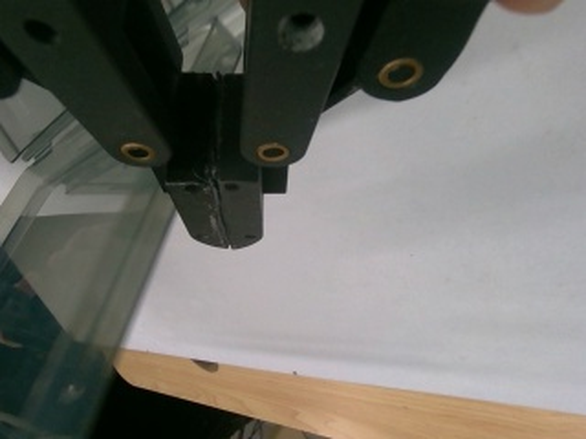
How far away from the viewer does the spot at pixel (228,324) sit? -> about 282mm
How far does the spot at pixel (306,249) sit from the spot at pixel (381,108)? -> about 83mm
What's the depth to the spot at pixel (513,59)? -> about 118mm
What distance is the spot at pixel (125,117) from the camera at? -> about 63mm
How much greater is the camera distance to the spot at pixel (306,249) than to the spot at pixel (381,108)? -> about 57mm
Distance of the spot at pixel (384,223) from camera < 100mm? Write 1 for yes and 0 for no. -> 0
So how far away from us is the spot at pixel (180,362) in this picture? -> about 422mm
